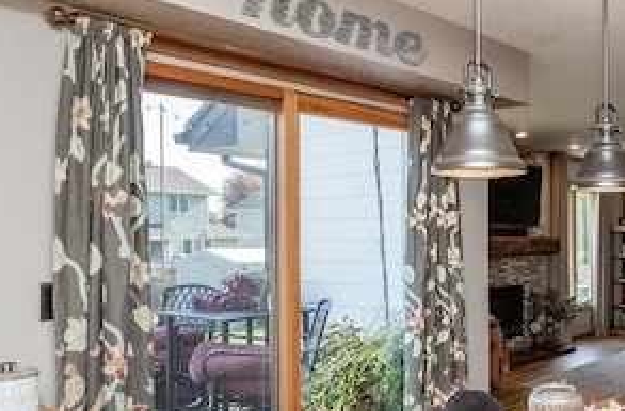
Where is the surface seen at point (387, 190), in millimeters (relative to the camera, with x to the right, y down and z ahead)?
(426, -78, 3903)

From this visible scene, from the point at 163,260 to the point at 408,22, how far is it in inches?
61.6

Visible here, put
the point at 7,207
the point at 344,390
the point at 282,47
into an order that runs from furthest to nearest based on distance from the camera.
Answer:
1. the point at 344,390
2. the point at 282,47
3. the point at 7,207

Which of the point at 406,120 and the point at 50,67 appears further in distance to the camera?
the point at 406,120

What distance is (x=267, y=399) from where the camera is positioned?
333cm

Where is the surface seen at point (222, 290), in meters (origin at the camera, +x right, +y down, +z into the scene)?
(-0.39, 0.39, 3.24)

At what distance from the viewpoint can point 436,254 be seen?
386cm

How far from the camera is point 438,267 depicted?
12.7ft

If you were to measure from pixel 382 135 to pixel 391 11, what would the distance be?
2.58 ft

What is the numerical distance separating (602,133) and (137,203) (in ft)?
5.61

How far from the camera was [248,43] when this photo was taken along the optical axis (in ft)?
9.92

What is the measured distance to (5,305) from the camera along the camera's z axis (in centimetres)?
252

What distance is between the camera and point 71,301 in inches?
101

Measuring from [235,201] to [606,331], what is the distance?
798cm

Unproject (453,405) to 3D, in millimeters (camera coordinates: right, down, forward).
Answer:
(549, 783, 2629)

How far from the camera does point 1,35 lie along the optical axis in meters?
2.56

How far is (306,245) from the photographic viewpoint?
11.4 ft

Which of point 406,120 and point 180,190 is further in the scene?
point 406,120

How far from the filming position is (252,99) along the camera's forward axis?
333cm

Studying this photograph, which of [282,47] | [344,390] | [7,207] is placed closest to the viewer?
[7,207]

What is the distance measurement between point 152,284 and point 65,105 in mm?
764

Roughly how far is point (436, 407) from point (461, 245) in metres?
0.96

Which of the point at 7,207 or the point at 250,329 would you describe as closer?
the point at 7,207
